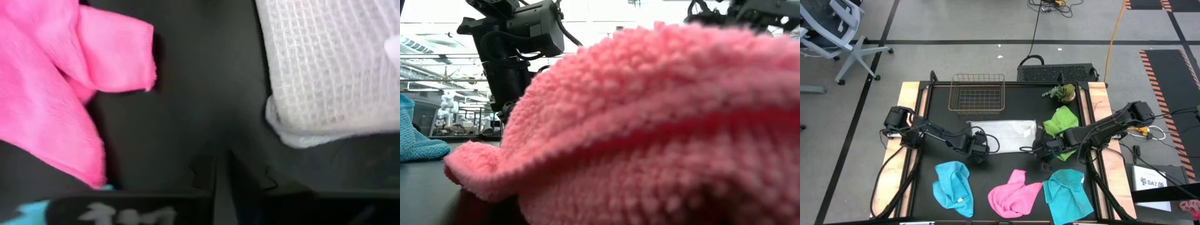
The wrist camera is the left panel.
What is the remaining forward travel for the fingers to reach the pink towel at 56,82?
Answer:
Approx. 7.9 cm.
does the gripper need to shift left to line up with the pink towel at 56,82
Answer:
yes
